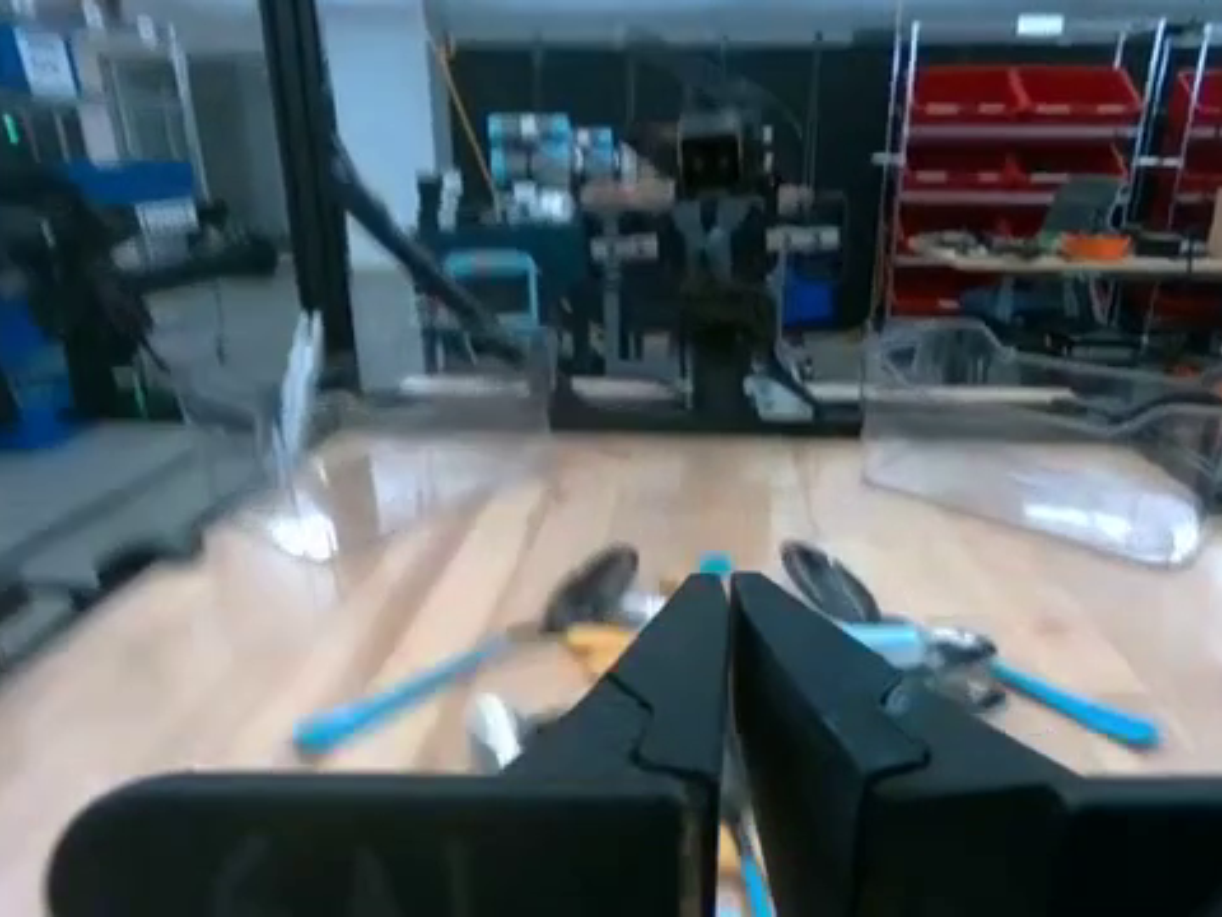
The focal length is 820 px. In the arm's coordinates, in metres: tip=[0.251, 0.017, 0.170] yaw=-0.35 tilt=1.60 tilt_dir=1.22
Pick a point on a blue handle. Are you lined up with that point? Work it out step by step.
Blue handle: at (329, 727)
Going straight down, the gripper lands: below the picture
Error right in the picture ≈ -0.150 m
Error up in the picture ≈ 0.207 m
Picture right, in the arm's axes = (cos(yaw), sin(yaw)) = (cos(-0.35), sin(-0.35)) = (0.939, -0.343)
Picture up, in the arm's axes = (-sin(yaw), cos(yaw)) = (0.343, 0.939)
Move = error right * picture right + error up * picture up = -0.150 * (0.939, -0.343) + 0.207 * (0.343, 0.939) = (-0.070, 0.246) m
New position = tip + move = (0.251, 0.017) + (-0.070, 0.246) = (0.181, 0.263) m
Length of the move = sqrt((-0.070)^2 + 0.246^2) = 0.256 m
Lined up (within 0.02 m)? 0.256 >= 0.02, so no
